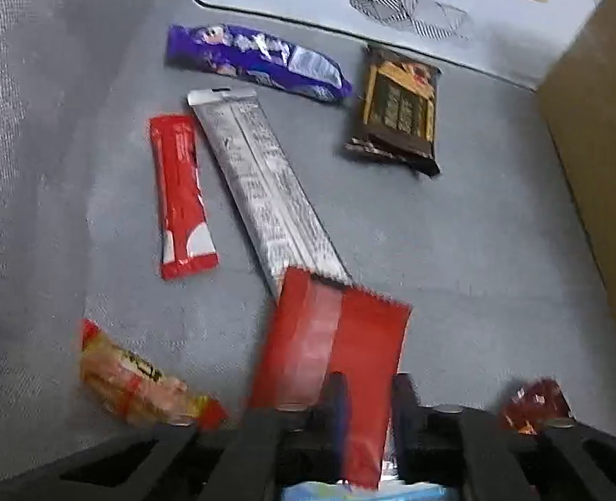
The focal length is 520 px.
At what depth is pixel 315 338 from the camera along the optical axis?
0.635ft

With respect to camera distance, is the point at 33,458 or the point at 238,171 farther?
the point at 238,171

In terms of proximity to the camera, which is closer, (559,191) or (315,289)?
(315,289)

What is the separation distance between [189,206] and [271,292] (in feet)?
0.18

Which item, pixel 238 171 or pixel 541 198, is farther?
pixel 541 198

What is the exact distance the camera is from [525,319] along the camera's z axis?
0.25 meters

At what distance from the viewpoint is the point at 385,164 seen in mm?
289

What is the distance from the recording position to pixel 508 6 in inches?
16.68

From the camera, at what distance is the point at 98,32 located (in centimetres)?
17.9

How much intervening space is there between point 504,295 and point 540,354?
38 mm

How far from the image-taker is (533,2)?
0.43m

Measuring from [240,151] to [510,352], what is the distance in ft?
0.55

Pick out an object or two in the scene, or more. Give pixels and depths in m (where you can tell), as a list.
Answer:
- grey sofa seat (524, 241): 0.284 m
- silver stick pack (268, 193): 0.244 m
- flat red packet (337, 345)

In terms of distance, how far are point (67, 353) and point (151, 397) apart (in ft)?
0.11

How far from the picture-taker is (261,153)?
0.26 meters

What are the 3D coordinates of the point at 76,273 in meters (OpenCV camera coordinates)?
(-0.089, 0.008, 0.182)

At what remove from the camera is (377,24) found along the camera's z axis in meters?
0.37

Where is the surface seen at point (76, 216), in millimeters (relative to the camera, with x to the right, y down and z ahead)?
(-91, -13, 186)
